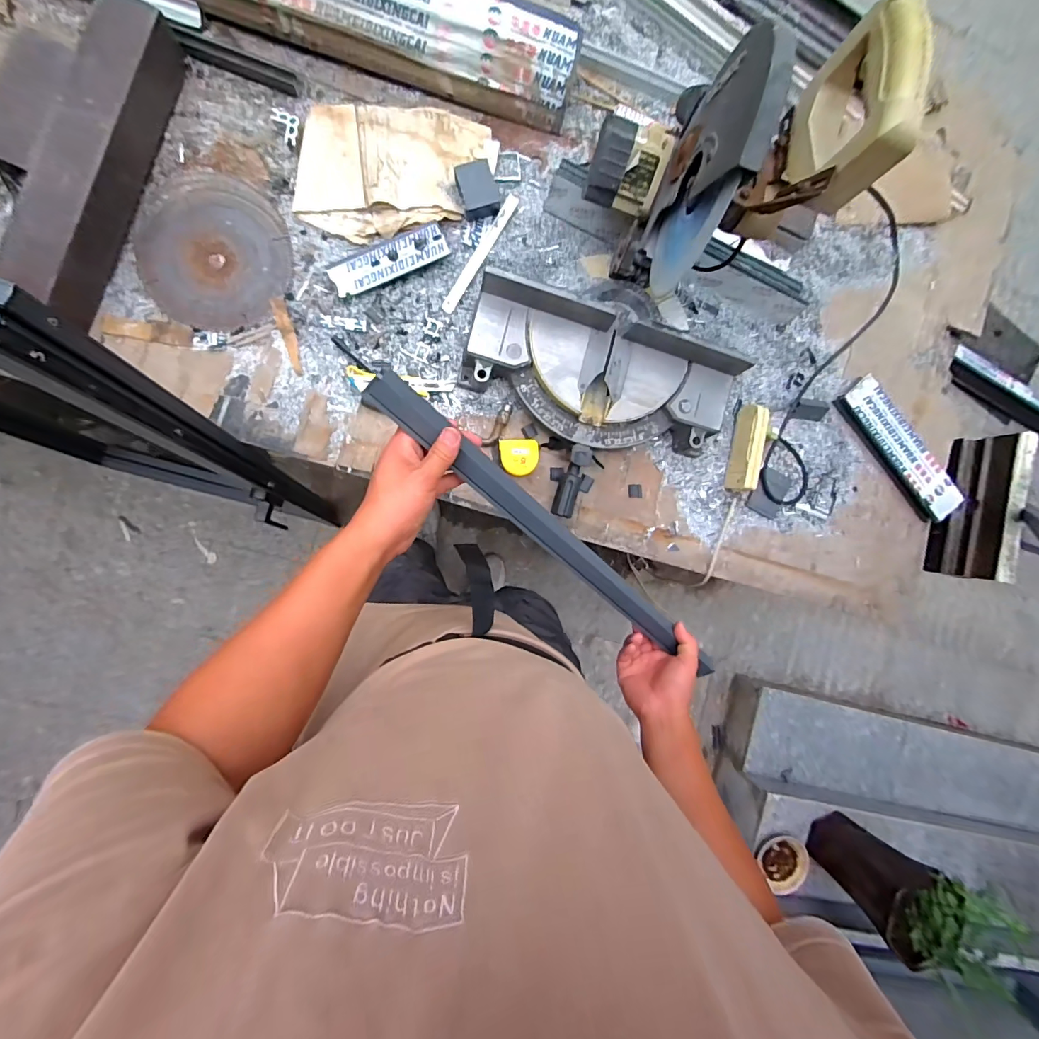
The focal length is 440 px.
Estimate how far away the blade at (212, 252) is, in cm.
75.6
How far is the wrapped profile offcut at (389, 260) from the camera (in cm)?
77.5
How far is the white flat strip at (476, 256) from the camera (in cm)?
80.4
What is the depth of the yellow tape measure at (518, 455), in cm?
79.9
